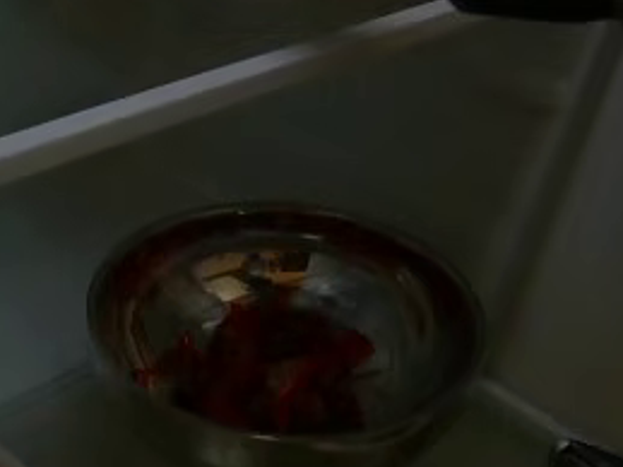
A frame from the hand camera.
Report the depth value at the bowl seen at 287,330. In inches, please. 19.3 in
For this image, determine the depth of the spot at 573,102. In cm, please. 46.1 cm
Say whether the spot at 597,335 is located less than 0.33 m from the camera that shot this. no
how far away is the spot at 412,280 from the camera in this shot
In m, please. 0.490 m
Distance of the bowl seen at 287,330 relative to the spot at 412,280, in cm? 6.6 cm
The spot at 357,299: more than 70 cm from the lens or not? no
